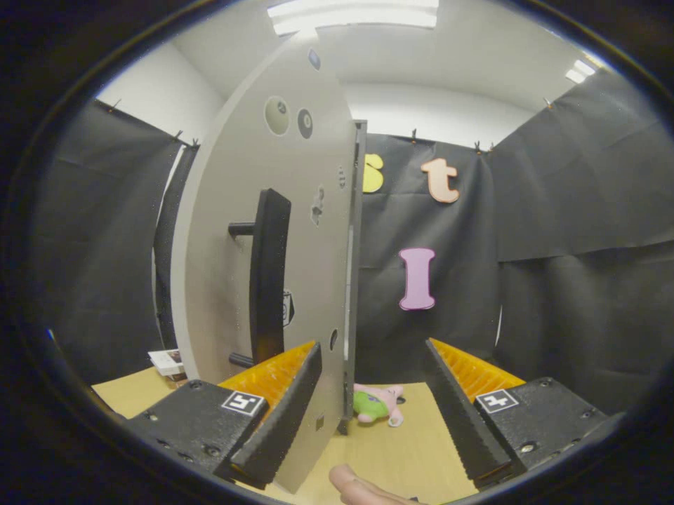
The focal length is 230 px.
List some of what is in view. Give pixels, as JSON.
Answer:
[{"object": "wooden tabletop", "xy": [399, 448]}, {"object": "grey cabinet door", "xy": [302, 231]}, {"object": "small booklet", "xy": [166, 362]}, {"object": "black bar handle", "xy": [269, 273]}]

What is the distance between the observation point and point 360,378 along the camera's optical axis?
3.034ft

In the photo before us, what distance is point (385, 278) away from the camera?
0.980 meters

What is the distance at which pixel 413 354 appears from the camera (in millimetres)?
921

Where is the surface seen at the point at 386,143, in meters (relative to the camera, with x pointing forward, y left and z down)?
(1.081, -0.245, -0.673)

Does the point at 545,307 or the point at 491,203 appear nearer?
the point at 545,307

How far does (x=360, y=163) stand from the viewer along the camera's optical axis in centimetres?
49.9

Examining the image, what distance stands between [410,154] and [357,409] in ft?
4.221

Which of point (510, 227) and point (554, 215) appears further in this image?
point (510, 227)

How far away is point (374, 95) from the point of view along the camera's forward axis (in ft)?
4.361

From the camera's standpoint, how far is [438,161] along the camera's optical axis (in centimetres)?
102.8

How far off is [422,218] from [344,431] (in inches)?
39.87

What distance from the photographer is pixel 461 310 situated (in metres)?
0.915

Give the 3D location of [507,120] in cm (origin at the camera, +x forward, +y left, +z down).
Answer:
(114.6, -130.8, -126.7)

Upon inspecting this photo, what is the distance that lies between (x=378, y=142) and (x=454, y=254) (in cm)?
77.7

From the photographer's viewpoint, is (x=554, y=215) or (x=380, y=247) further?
(x=380, y=247)

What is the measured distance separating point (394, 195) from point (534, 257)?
2.340 ft

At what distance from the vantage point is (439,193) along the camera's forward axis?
100.1 centimetres
